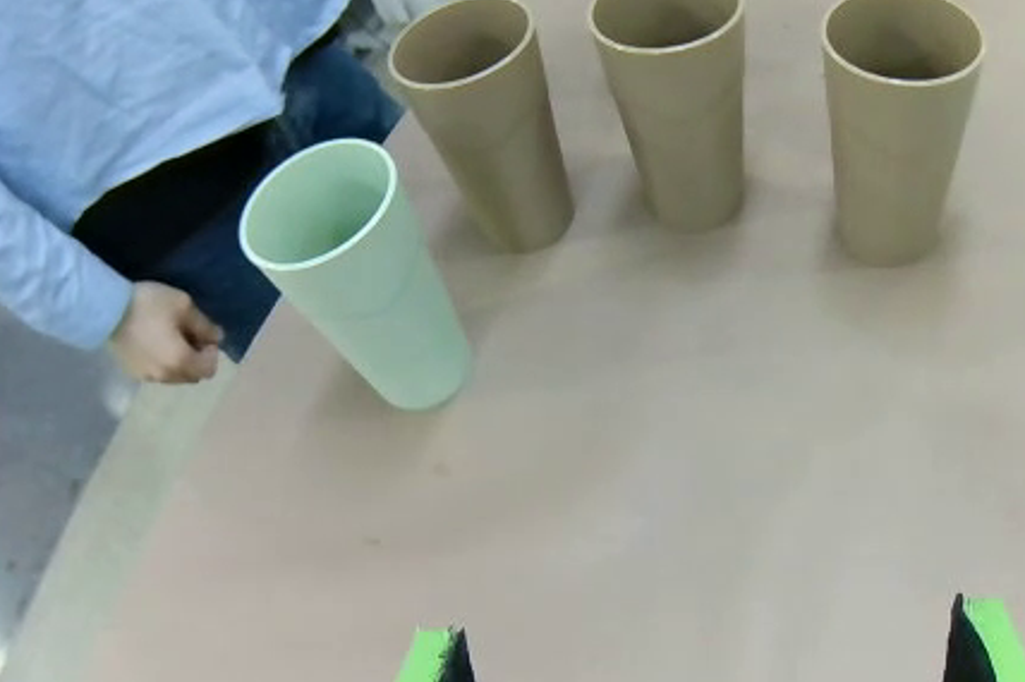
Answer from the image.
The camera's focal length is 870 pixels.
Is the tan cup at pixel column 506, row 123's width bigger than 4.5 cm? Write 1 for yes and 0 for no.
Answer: 1
